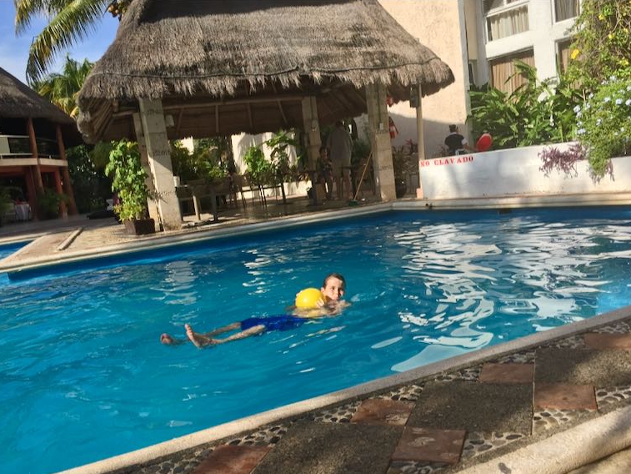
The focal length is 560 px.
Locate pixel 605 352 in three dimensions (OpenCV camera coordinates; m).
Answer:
(1.43, 0.57, 2.74)

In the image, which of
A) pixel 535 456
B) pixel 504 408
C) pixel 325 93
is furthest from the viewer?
pixel 325 93

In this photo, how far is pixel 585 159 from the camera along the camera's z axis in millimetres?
9225

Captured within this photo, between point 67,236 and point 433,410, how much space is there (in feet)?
38.8

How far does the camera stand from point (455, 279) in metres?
6.21

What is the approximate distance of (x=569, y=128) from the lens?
11955 millimetres

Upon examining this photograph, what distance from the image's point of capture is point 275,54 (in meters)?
10.7

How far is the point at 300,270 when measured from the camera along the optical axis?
7.53 metres

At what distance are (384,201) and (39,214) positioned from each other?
16275 mm

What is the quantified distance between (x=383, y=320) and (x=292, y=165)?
47.1 ft

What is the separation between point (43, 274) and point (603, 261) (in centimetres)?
798

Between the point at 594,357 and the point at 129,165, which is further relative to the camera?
the point at 129,165

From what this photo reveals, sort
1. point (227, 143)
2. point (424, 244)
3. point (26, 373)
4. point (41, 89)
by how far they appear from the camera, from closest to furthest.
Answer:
point (26, 373) < point (424, 244) < point (227, 143) < point (41, 89)

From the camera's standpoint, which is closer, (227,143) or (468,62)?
(468,62)

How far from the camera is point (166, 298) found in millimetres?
6805

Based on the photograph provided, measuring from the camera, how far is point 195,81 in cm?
1003

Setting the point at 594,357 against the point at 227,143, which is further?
the point at 227,143

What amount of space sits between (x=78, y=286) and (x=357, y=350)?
16.3 feet

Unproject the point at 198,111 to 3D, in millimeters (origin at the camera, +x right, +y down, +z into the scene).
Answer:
(-3223, -3467, 15527)

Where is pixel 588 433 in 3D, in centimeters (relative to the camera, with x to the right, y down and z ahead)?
(99, 72, 203)

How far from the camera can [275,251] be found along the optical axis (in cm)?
909

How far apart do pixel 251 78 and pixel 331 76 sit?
1611 mm

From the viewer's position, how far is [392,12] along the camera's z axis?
16.9 m
